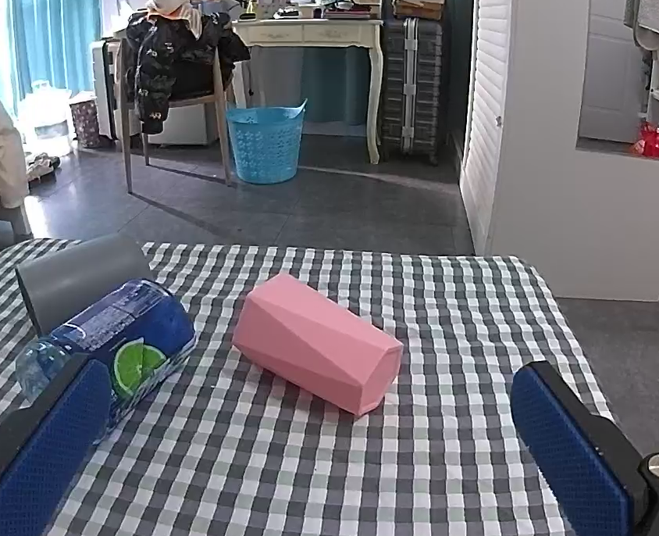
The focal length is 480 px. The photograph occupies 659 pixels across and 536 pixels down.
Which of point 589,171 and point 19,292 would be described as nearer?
point 19,292

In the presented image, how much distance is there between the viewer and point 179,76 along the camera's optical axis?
1.705 m

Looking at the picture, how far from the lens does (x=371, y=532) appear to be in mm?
223

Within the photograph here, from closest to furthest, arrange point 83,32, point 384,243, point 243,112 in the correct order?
point 384,243
point 243,112
point 83,32

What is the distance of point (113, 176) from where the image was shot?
2187mm

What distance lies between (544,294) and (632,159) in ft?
3.036

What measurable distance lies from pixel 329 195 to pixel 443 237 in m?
0.540

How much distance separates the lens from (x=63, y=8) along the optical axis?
8.790 ft

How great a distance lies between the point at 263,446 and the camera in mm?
274

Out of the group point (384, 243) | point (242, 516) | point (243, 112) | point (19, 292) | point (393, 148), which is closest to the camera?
point (242, 516)

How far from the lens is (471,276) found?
0.436 meters

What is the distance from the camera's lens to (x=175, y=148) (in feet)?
8.372

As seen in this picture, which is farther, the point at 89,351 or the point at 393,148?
the point at 393,148

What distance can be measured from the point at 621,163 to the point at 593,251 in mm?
262

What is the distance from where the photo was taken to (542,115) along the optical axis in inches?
41.42

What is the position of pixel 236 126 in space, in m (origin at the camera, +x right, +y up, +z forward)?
(-0.402, 0.603, 1.985)

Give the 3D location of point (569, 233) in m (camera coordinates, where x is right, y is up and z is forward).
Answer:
(0.653, 0.082, 1.193)

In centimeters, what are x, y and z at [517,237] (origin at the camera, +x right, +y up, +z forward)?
(50.4, 7.5, 122.4)

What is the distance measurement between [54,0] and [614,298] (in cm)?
373.2

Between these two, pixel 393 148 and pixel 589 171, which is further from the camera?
pixel 393 148

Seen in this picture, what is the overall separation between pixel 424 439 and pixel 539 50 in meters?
1.026

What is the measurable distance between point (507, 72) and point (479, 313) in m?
0.859

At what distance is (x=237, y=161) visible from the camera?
2.100m
